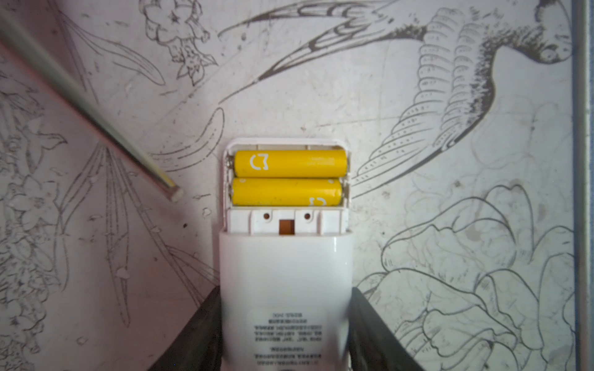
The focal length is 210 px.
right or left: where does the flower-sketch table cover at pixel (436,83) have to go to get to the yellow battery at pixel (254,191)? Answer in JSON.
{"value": "left"}

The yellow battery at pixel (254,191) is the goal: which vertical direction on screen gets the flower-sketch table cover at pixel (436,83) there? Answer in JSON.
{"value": "down"}

